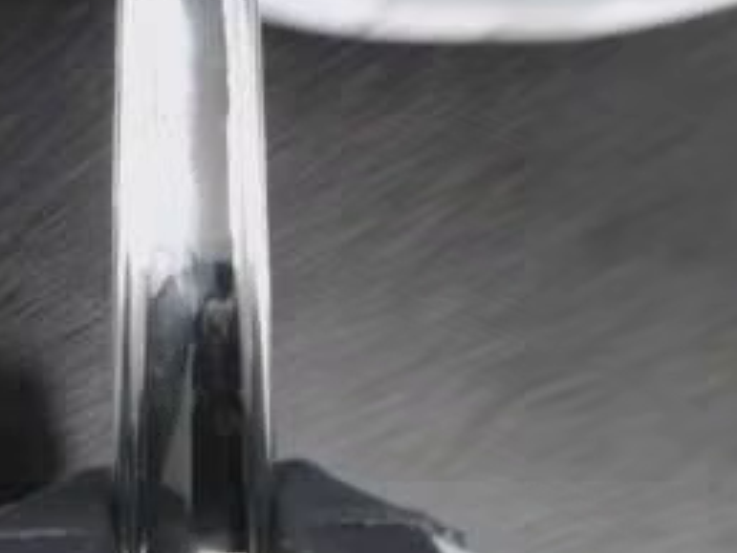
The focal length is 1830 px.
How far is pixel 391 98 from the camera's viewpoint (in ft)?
0.635

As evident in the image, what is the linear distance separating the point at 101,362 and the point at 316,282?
0.025m

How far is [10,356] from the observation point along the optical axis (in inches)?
6.88

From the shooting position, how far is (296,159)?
18.9cm

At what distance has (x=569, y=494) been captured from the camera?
0.206 m

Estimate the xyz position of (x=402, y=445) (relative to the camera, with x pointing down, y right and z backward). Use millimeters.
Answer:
(18, 4, -196)

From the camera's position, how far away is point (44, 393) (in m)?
0.176

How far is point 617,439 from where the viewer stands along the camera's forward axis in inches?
8.22

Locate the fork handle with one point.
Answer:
(193, 322)

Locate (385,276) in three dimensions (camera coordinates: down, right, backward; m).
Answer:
(0.000, 0.002, -0.194)

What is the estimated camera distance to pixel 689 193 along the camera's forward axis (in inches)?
8.31

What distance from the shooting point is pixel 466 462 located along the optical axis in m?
0.200

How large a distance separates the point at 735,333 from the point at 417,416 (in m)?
0.042
